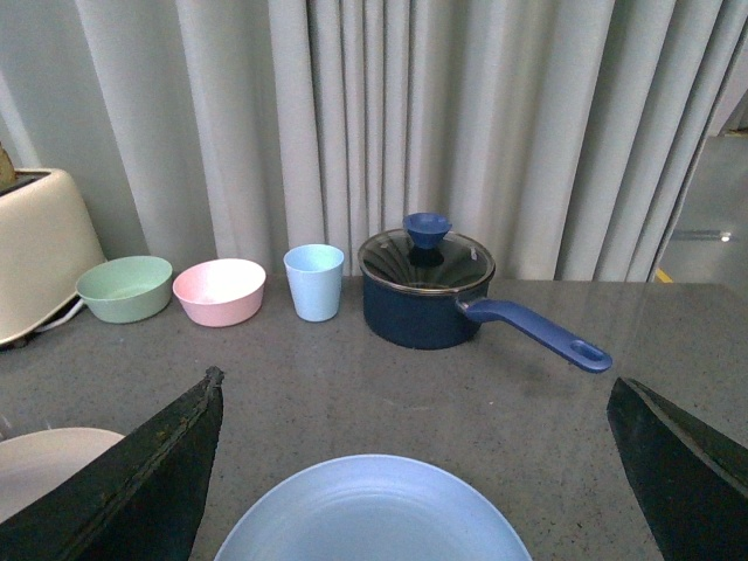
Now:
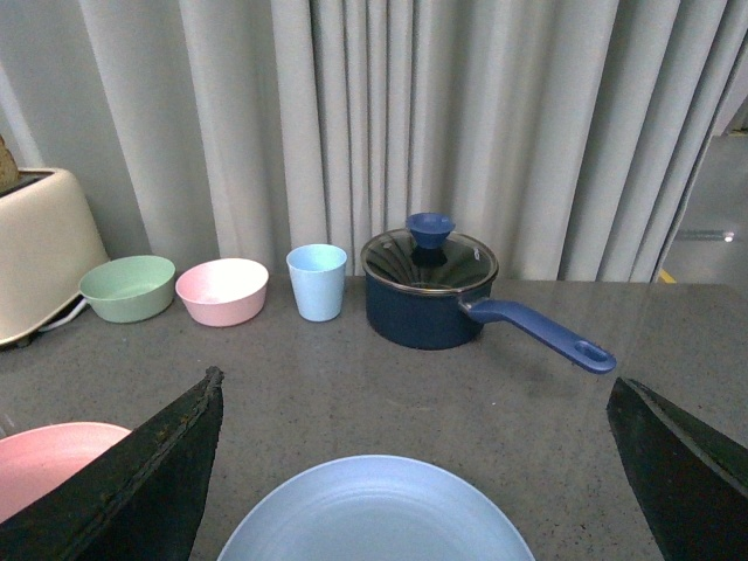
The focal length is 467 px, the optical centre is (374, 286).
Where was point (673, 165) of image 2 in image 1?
[669, 165]
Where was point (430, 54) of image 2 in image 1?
[427, 54]
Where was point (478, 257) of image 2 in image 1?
[475, 257]
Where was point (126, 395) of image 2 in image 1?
[124, 396]
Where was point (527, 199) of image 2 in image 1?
[524, 199]
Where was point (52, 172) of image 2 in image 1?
[48, 172]
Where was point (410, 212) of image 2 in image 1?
[407, 211]
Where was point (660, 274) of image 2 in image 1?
[657, 273]
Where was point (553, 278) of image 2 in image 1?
[550, 278]
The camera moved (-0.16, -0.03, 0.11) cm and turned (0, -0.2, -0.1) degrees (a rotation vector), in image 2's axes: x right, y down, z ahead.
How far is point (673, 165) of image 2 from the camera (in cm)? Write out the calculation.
In image 1: (669, 165)
Lens distortion: small
With the camera's turn undone = (669, 165) rotated by (0, 0.2, 0.1) degrees = (671, 165)
Disparity in x = 671 - 673 = -2 px, too small to triangulate
Depth by eye ≈ 61.7 cm
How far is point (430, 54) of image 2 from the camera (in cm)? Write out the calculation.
In image 1: (427, 54)
Lens distortion: small
With the camera's turn undone = (427, 54) rotated by (0, 0.2, 0.1) degrees = (429, 54)
Disparity in x = 429 - 430 = -1 px, too small to triangulate
Depth by eye ≈ 55.6 cm
